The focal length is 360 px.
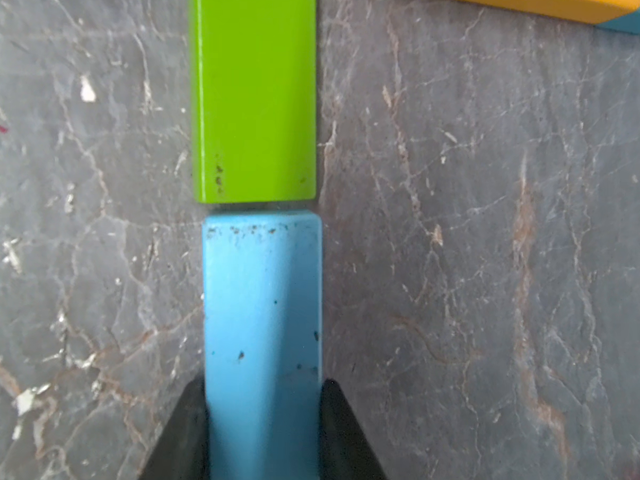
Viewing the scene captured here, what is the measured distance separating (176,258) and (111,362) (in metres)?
0.030

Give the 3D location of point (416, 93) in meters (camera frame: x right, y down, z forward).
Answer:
(0.030, -0.044, 0.118)

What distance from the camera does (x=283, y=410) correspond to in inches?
3.47

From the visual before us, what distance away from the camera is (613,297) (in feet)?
0.581

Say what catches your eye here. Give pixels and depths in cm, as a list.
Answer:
- green block (253, 59): 7.9 cm
- light blue block (261, 295): 8.4 cm

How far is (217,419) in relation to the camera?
84 mm

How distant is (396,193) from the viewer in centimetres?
12.0

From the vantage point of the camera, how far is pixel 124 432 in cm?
9.1

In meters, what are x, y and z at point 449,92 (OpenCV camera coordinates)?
(0.042, -0.046, 0.124)

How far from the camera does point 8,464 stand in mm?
80

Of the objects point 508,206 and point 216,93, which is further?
point 508,206

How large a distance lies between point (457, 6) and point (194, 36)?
0.091 meters

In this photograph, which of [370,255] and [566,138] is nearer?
[370,255]

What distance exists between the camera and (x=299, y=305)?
87mm

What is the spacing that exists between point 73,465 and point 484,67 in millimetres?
167

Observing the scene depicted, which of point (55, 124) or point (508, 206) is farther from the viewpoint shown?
point (508, 206)

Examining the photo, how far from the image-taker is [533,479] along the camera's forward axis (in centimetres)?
17.0

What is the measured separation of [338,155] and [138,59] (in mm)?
60
